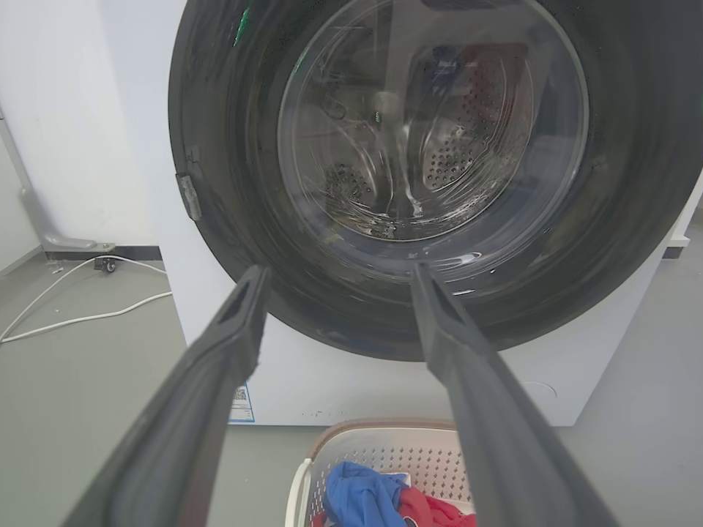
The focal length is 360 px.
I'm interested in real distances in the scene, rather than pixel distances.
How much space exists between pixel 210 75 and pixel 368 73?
5.99 inches

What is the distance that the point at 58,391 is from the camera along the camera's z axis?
0.702 meters

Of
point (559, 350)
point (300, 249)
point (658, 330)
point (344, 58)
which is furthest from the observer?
point (658, 330)

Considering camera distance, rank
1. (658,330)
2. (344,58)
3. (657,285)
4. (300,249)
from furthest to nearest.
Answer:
(657,285) → (658,330) → (300,249) → (344,58)

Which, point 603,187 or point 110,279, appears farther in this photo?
point 110,279

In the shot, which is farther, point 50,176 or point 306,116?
point 50,176

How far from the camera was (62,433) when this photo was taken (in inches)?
24.59

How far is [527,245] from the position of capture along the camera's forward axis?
1.313 feet

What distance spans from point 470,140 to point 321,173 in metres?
0.174

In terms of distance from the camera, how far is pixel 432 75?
0.359 m

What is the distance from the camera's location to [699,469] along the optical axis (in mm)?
562

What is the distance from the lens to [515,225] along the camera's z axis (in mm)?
417

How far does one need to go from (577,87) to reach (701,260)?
3.926 feet

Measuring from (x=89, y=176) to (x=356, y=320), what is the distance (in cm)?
97.6

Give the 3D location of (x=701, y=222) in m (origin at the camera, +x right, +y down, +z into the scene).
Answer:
(1.325, -0.156, 1.313)

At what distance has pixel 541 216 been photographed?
1.298 feet

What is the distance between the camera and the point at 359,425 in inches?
18.68

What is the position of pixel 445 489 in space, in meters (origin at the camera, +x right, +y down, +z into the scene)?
(0.133, 0.322, 0.513)

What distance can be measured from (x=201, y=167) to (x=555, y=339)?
0.494 metres

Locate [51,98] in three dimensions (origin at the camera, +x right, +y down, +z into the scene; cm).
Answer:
(-76.7, -42.2, 86.3)

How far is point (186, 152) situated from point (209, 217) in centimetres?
6.7

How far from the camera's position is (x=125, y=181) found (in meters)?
0.983

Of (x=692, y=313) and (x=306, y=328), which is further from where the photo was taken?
(x=692, y=313)
